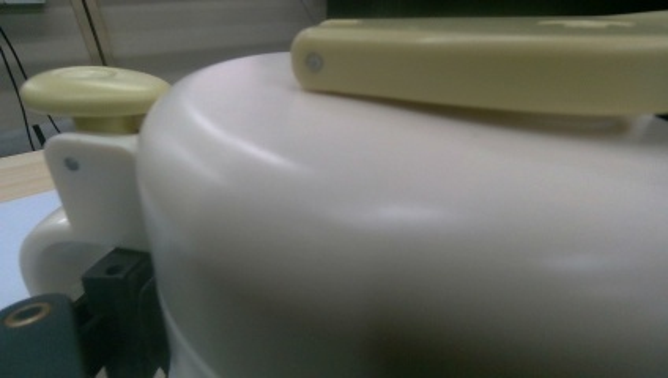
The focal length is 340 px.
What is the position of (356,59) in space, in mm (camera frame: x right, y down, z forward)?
(4, -25, 66)

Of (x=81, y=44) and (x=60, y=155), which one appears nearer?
(x=60, y=155)

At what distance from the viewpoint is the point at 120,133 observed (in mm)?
76

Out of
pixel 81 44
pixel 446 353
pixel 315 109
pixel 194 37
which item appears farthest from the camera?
pixel 194 37

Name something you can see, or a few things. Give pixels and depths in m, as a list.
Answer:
- lever (481, 66): 0.059 m

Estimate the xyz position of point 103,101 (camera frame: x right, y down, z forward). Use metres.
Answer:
(-0.049, -0.019, 0.073)

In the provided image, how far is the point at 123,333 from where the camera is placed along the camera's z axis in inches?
2.69

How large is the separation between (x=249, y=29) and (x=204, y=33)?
0.581ft

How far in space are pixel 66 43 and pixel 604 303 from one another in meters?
1.395

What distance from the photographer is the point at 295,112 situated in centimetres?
6.6

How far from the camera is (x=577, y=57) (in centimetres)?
5.4

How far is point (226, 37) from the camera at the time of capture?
1.311 m

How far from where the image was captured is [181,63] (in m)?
1.269

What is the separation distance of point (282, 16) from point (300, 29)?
92 mm

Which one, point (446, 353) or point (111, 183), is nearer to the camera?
point (446, 353)

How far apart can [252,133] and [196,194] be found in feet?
0.047

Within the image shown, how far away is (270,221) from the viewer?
5.0cm

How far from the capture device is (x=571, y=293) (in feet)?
0.141
